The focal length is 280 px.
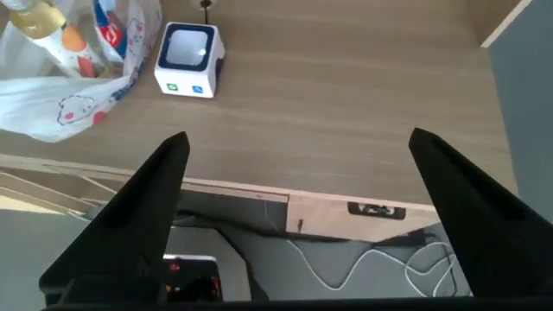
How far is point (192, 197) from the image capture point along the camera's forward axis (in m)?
1.165

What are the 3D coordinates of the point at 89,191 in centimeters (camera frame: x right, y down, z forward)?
(-71.5, 14.5, 106.8)

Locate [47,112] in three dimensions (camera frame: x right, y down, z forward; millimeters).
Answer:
(-353, -63, 429)

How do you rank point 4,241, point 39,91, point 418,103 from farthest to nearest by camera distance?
point 4,241 > point 418,103 > point 39,91

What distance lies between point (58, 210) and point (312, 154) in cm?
117.0

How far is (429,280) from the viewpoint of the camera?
3.590 ft

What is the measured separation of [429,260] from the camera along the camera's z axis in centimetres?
112.2

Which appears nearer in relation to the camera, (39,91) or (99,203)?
(39,91)

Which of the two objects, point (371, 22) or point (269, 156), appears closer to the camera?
point (269, 156)

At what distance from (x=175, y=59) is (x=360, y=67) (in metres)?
0.340

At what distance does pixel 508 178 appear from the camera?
463 mm

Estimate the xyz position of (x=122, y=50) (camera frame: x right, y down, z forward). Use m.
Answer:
(-0.264, -0.177, 0.480)

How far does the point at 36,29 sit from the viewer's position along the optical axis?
1.312 feet

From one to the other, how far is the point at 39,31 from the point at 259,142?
35.9 cm

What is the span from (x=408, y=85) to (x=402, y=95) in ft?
0.087

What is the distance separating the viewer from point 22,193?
0.872 metres

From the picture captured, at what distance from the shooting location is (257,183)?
45.1 cm

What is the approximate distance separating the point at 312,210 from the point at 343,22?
1.383 feet

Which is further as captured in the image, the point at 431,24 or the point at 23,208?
the point at 23,208

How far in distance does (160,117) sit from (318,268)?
84.1 centimetres

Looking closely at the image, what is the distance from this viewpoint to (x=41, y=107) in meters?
0.422

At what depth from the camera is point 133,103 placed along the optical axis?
50.9cm

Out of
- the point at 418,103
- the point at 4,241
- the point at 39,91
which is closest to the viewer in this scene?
the point at 39,91
